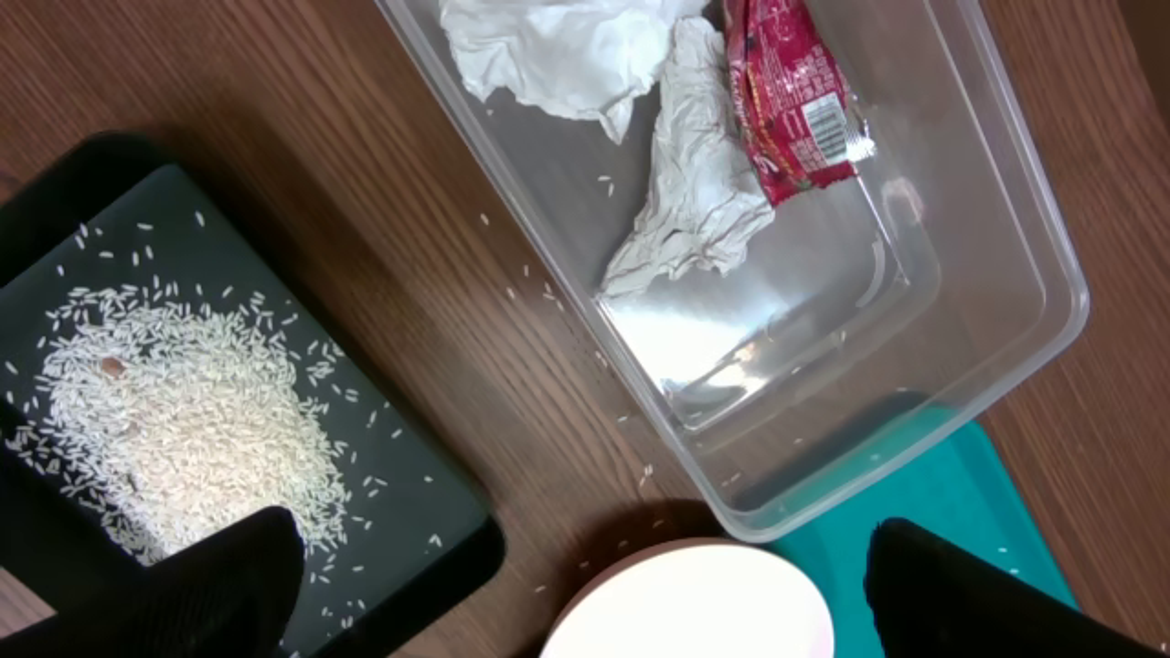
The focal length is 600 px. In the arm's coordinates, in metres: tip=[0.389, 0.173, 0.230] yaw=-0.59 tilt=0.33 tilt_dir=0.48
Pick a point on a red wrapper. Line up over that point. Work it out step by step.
Red wrapper: at (790, 90)
Spot straight below the gripper: (516, 319)
Gap right in the picture ~ 0.127 m
Gap up in the picture ~ 0.115 m
Picture right, in the arm's axes = (cos(yaw), sin(yaw)) = (cos(-0.59), sin(-0.59)) = (0.831, -0.556)
Picture up, in the arm's axes = (-sin(yaw), cos(yaw)) = (0.556, 0.831)
Move = gap right * picture right + gap up * picture up = 0.127 * (0.831, -0.556) + 0.115 * (0.556, 0.831) = (0.169, 0.025) m
Goal = tip + move = (0.389, 0.173) + (0.169, 0.025) = (0.558, 0.198) m
Distance to move = sqrt(0.169**2 + 0.025**2) = 0.171 m
Lined up to begin with (within 0.02 m)? 0.171 >= 0.02, so no
